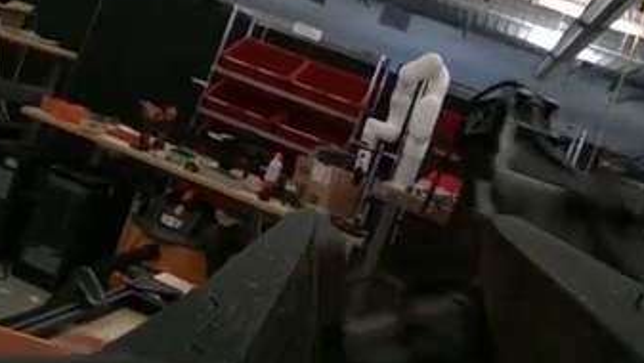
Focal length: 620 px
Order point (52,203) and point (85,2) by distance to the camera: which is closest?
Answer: Looking at point (52,203) and point (85,2), the camera sits closer to point (52,203).
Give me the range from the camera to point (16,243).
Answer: Relative to the camera, point (16,243) sits at a depth of 2.78m.
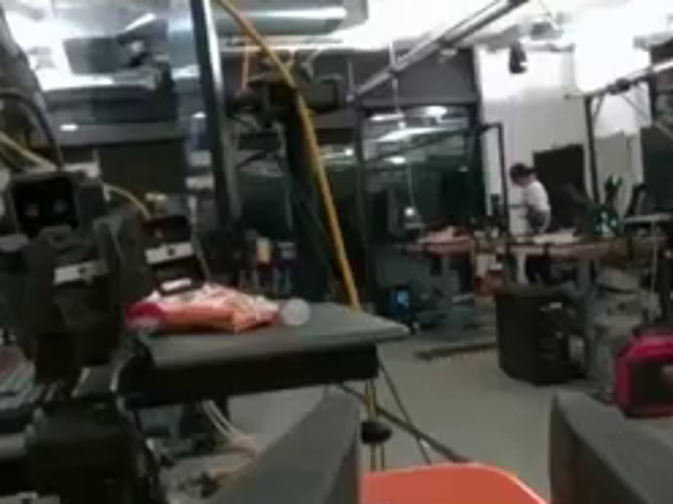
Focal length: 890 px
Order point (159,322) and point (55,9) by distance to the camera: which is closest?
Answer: Looking at point (159,322) and point (55,9), the camera sits closer to point (159,322).
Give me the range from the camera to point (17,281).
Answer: Relative to the camera, point (17,281) sits at a depth of 0.55m.
